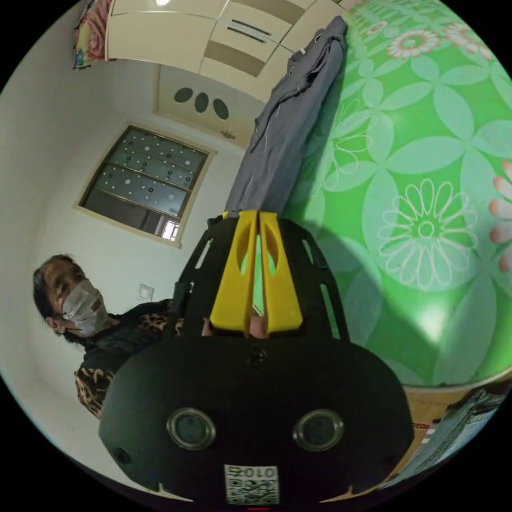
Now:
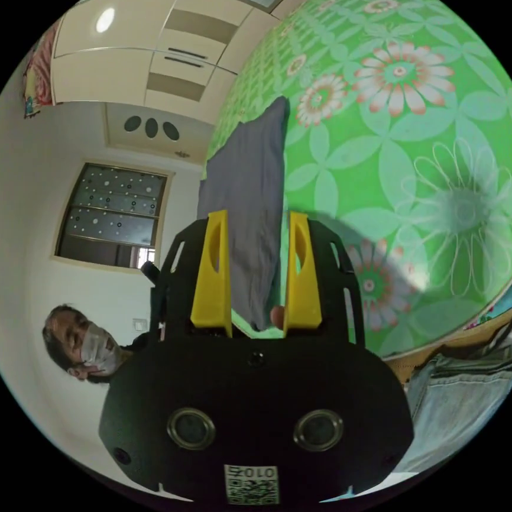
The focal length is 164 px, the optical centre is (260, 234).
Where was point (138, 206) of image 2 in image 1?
[173, 176]
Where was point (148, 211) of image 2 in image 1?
[182, 183]
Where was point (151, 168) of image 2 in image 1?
[194, 142]
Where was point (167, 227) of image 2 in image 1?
[198, 204]
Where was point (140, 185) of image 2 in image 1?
[180, 157]
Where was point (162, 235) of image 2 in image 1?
[191, 209]
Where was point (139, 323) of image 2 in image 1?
[146, 290]
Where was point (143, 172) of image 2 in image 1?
[185, 145]
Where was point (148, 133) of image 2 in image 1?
[197, 107]
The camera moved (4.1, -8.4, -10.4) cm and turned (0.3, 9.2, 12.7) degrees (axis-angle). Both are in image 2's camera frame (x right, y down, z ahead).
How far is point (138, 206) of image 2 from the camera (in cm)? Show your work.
In image 1: (173, 176)
Lens distortion: too large to triangulate
Depth by eye: about 188.9 cm
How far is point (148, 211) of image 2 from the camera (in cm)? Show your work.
In image 1: (182, 183)
Lens distortion: too large to triangulate
Depth by eye: about 195.5 cm
